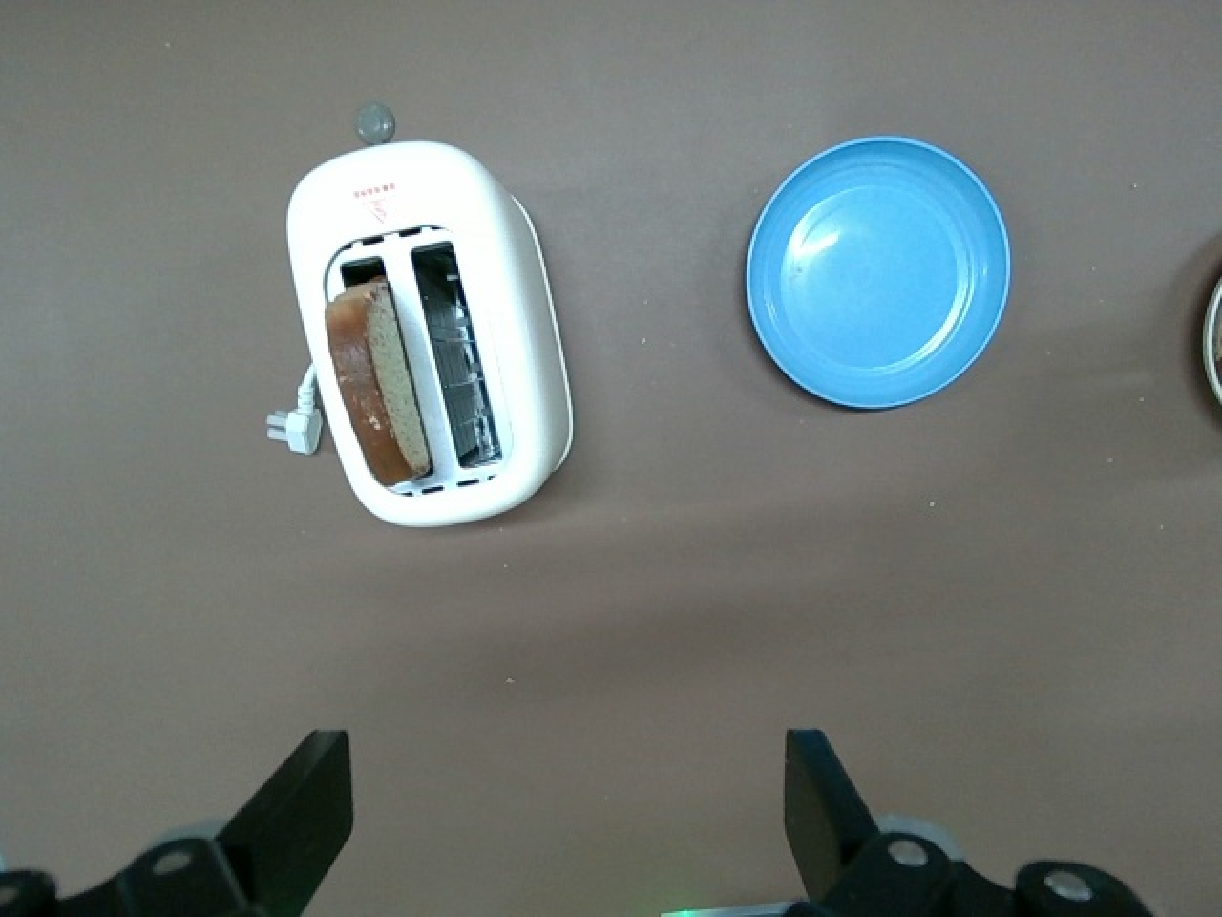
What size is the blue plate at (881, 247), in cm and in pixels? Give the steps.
Physical size ~ 19.9 cm
Edge pixels: (878, 138), (878, 407)
Size in pixels = 407 - 138 = 269 px
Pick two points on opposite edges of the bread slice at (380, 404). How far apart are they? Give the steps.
Physical size ~ 10.3 cm
Edge pixels: (352, 287), (399, 482)
Size in pixels = sqrt((399 - 352)**2 + (482 - 287)**2) = 201 px
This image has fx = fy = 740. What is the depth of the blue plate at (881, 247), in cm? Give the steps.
Distance from the camera = focal length * physical size / size in pixels = 740 * 19.9 / 269 = 54.7 cm
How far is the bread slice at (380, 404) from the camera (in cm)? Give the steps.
Distance from the camera = focal length * physical size / size in pixels = 740 * 10.3 / 201 = 37.9 cm
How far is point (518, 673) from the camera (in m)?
0.627
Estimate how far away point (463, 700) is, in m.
0.632
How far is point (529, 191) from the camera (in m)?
0.566
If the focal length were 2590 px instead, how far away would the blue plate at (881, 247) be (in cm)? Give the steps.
Distance from the camera = focal length * physical size / size in pixels = 2590 * 19.9 / 269 = 191.6 cm
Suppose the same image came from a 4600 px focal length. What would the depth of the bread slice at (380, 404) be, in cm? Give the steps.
Distance from the camera = focal length * physical size / size in pixels = 4600 * 10.3 / 201 = 235.7 cm
